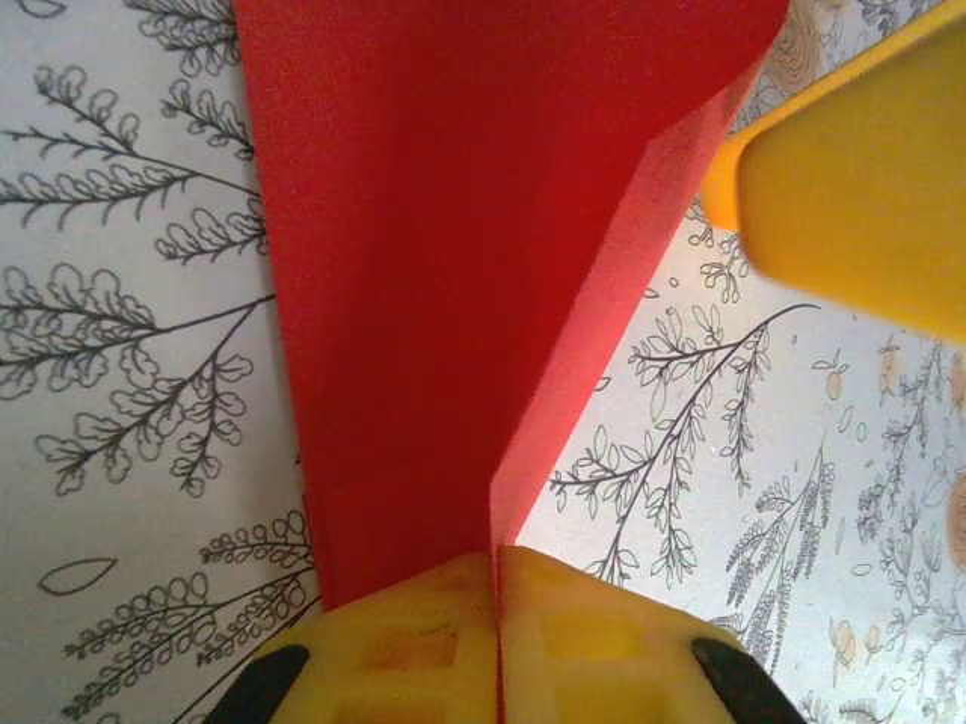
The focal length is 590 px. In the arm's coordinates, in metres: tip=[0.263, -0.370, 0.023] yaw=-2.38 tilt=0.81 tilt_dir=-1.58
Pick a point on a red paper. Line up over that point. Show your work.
Red paper: pixel (438, 272)
Spot straight below the gripper: (480, 571)
Offset right in the image ~ -0.011 m
Offset up in the image ~ 0.048 m
Image right, in the arm's axes = (cos(yaw), sin(yaw)) = (cos(-2.38), sin(-2.38)) = (-0.724, -0.690)
Image up, in the arm's axes = (-sin(yaw), cos(yaw)) = (0.690, -0.724)
Move = offset right * image right + offset up * image up = -0.011 * (-0.724, -0.690) + 0.048 * (0.690, -0.724) = (0.041, -0.027) m
Goal = tip + move = (0.263, -0.370) + (0.041, -0.027) = (0.304, -0.397) m
Length of the move = sqrt(0.041**2 + (-0.027)**2) = 0.049 m
Lined up before moving (within 0.02 m)? 0.049 >= 0.02, so no
